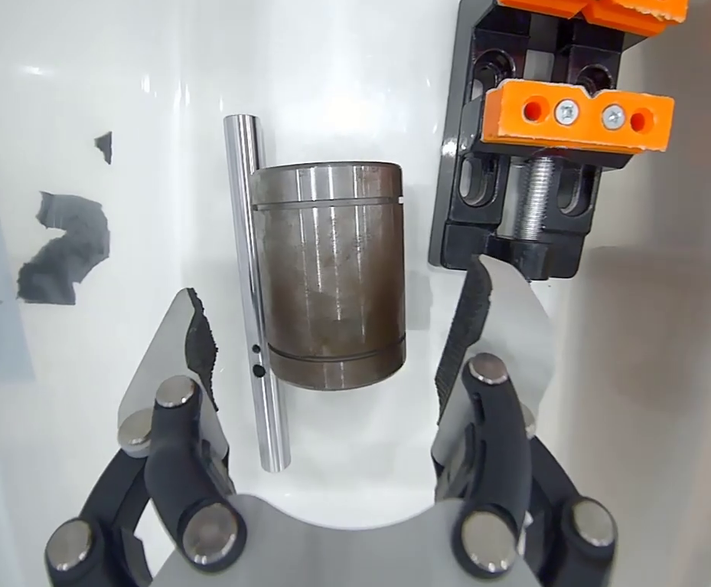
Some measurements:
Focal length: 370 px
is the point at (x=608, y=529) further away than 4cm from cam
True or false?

True.

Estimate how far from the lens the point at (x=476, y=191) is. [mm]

140mm.

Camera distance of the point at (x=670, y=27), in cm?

11.6cm.

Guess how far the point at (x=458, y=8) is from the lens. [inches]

5.5in.

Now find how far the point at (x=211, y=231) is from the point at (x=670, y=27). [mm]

189mm.

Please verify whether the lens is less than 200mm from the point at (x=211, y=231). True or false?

True.

